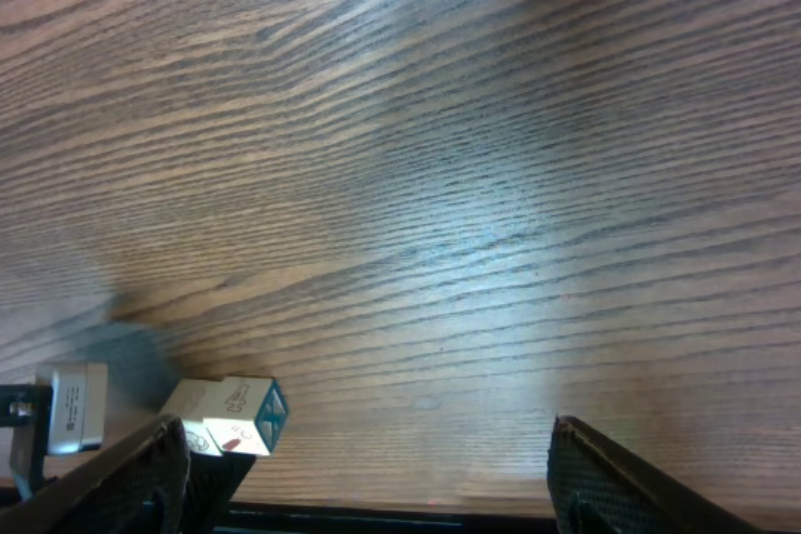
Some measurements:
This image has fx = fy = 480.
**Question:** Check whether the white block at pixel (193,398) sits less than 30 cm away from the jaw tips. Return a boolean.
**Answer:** True

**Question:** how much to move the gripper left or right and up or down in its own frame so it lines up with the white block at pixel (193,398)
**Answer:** Left 9.5 cm and down 10.6 cm

